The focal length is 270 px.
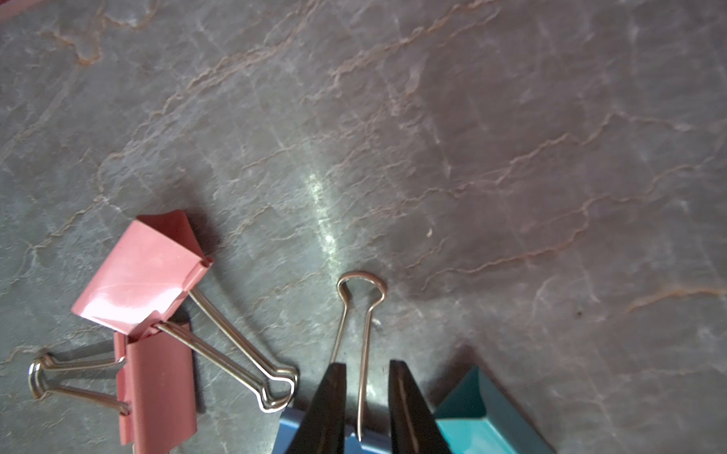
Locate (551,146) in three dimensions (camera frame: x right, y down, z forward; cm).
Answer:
(7.3, -2.9, 10.4)

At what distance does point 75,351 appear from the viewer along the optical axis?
14.5 cm

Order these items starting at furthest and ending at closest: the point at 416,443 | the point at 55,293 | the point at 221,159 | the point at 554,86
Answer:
the point at 55,293
the point at 221,159
the point at 554,86
the point at 416,443

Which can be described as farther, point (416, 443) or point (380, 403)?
point (380, 403)

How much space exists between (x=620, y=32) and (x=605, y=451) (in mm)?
154

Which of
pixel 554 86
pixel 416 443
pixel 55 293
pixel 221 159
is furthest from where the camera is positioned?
pixel 55 293

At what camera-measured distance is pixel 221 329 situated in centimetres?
12.9

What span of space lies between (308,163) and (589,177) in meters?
0.11

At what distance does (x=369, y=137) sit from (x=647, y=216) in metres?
0.11

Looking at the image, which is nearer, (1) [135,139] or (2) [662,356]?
(2) [662,356]

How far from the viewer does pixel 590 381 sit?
11.0cm

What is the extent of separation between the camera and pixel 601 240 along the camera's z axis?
0.10 meters

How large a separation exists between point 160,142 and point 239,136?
4.0 centimetres

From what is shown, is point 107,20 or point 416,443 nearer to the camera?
point 416,443

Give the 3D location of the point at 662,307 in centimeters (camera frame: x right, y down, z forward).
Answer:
(11.6, 2.9, 10.4)

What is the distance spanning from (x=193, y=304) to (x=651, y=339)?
0.20 metres

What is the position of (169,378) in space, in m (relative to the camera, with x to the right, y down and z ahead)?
(-0.090, 0.066, 0.125)

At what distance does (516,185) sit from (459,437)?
3.61 inches

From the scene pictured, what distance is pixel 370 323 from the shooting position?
4.75 inches

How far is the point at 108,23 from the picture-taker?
0.12 meters

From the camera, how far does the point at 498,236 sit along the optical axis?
11.0 cm

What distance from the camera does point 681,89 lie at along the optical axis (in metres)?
0.10

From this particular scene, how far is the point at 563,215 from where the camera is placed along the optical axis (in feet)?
0.35
